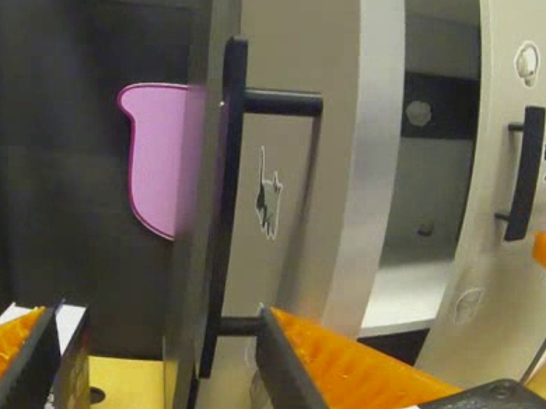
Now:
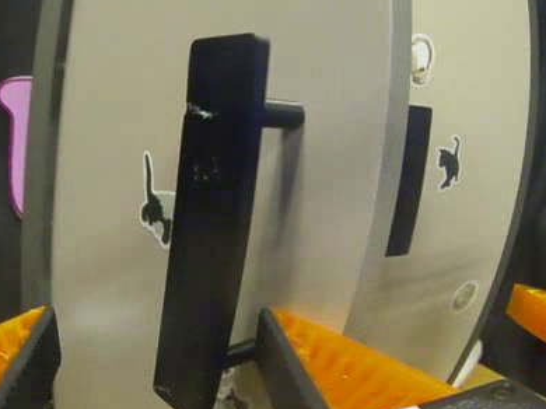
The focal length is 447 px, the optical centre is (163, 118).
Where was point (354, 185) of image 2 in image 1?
moved
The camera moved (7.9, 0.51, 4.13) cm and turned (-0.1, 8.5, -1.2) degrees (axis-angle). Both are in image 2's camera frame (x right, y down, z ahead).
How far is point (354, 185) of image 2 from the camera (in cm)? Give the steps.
Match in image 1: it moved, so can't triangulate
Estimated depth ≈ 12.0 cm
